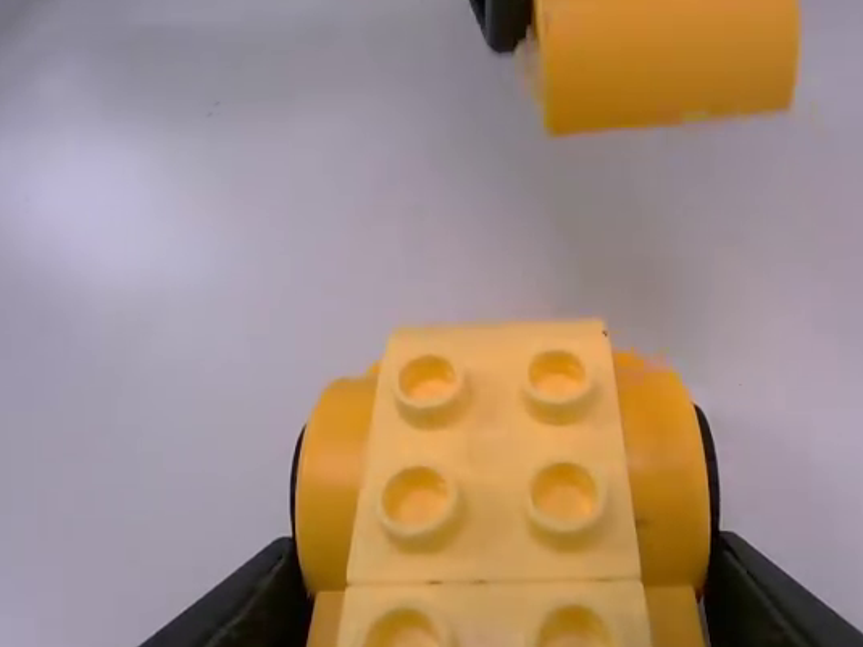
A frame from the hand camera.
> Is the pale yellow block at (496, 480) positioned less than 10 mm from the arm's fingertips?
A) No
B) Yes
A) No
